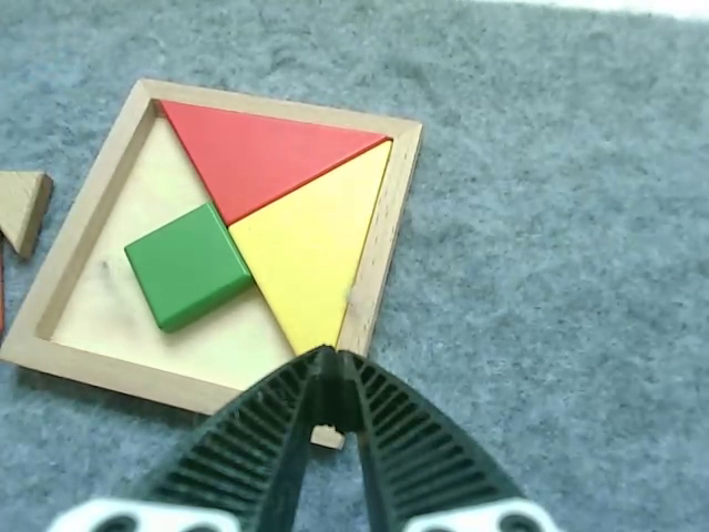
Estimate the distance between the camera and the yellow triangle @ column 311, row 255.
Approximately 17.0cm.
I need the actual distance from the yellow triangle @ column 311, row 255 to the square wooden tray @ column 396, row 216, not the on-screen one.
Approximately 3.2cm.
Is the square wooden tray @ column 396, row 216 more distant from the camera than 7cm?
Yes.
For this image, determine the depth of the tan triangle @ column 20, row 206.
Approximately 18.7cm.
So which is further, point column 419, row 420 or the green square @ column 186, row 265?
The green square @ column 186, row 265.
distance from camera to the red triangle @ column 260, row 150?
Approximately 18.8cm.
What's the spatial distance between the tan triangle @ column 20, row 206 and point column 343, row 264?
Approximately 12.5cm.
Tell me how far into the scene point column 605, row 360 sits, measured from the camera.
Approximately 15.5cm.
